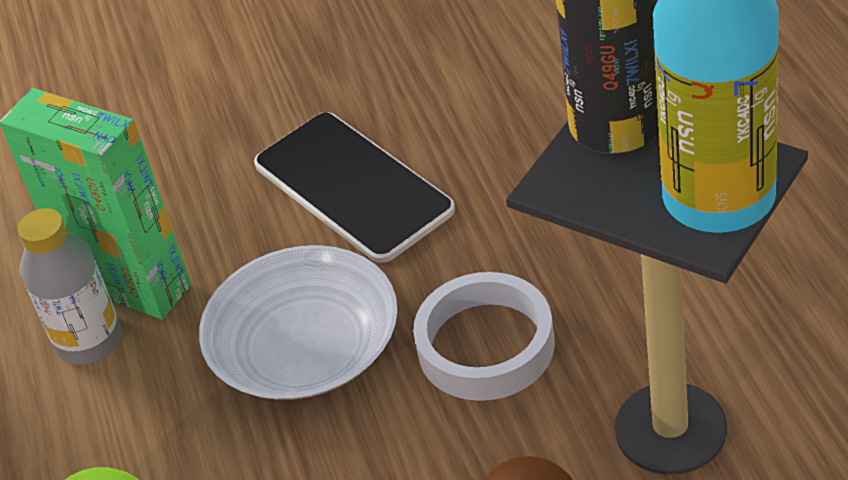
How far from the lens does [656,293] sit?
101.3cm

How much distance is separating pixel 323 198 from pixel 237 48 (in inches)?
8.38

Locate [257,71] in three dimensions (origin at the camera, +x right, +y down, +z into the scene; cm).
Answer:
(-13.7, -13.8, 143.0)

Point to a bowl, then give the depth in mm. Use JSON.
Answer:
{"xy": [298, 322], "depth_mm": 1228}

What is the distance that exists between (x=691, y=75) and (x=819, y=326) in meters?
0.374

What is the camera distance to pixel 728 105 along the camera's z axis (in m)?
0.856

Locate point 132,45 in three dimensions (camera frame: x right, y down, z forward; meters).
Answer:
(-0.247, -0.165, 1.476)

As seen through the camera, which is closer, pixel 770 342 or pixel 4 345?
pixel 770 342

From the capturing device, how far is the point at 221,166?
1357mm

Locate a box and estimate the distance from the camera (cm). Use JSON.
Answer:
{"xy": [100, 194], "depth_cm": 117.1}

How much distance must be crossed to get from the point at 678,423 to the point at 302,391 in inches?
10.01

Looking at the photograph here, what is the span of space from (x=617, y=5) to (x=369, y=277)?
1.273 feet

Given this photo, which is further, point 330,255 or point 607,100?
point 330,255

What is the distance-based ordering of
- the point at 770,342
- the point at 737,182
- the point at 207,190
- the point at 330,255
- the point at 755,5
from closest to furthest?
the point at 755,5 → the point at 737,182 → the point at 770,342 → the point at 330,255 → the point at 207,190

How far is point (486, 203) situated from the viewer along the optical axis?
128.9 centimetres

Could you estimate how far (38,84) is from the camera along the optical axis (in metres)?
1.457

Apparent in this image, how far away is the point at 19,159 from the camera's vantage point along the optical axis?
1.194 metres

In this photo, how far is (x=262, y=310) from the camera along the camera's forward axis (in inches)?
48.69

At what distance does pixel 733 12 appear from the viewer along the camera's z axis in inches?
32.51
